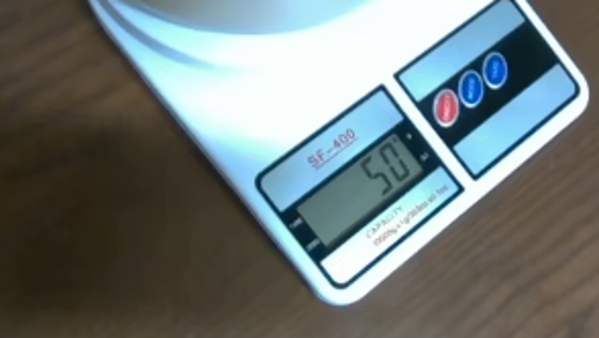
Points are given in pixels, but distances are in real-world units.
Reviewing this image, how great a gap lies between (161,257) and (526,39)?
0.182 m

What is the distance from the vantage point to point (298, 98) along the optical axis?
269 millimetres

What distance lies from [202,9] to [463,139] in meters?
0.125

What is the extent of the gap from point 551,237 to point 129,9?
7.75 inches

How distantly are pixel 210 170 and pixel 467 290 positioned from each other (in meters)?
0.120

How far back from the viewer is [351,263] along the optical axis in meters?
0.259

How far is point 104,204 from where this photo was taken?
276 millimetres

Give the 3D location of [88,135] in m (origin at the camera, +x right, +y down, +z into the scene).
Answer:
(-0.087, -0.013, 0.285)

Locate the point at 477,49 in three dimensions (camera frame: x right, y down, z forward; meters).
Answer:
(0.077, -0.051, 0.284)

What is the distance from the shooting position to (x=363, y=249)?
26.1 cm

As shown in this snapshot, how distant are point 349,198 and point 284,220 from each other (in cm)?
2.8

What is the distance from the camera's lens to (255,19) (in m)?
0.216

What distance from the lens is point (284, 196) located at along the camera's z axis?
0.259m

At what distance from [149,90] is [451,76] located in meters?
0.129

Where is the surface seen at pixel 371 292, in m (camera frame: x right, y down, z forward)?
(0.031, 0.051, 0.272)

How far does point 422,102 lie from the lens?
0.276 metres

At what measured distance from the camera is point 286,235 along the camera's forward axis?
0.256 meters

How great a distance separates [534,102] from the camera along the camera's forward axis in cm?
28.5
